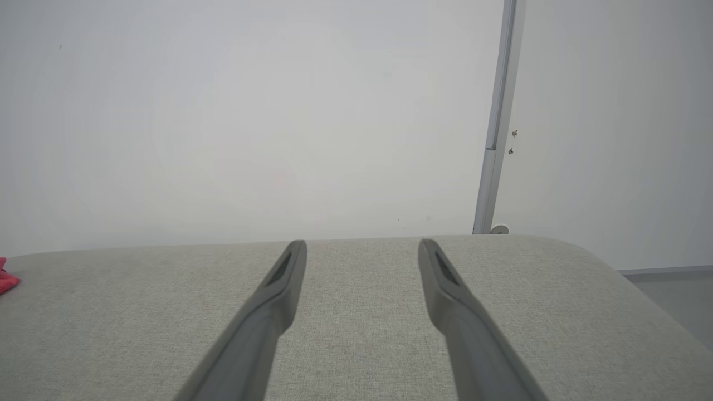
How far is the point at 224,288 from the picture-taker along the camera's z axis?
1.118 ft

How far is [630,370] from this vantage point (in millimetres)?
222

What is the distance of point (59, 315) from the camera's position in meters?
0.313

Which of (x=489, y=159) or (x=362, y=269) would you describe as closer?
(x=362, y=269)

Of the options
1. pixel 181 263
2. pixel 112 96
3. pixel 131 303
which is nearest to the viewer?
pixel 131 303

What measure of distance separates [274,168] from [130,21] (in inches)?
13.06

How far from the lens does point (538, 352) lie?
0.242m

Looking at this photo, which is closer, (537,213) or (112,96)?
(112,96)

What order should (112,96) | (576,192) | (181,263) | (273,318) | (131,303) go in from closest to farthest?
(273,318) → (131,303) → (181,263) → (112,96) → (576,192)

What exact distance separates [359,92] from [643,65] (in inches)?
22.66

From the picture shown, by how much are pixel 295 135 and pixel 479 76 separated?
0.350 metres

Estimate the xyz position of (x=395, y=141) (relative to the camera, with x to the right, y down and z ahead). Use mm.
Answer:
(78, -113, 532)

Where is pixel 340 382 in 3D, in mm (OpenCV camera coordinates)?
(-11, 151, 226)

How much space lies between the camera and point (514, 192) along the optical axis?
24.70 inches

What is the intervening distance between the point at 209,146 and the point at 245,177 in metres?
0.087

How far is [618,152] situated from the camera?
0.594 meters

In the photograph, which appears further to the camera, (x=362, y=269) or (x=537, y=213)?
(x=537, y=213)

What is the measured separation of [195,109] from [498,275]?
21.99 inches

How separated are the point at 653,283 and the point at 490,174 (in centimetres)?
67.4

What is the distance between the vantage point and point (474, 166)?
1.817 feet

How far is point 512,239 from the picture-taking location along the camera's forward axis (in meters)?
0.429

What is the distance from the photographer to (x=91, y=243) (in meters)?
0.611

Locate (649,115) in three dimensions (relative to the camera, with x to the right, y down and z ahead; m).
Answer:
(0.632, -0.181, 0.561)
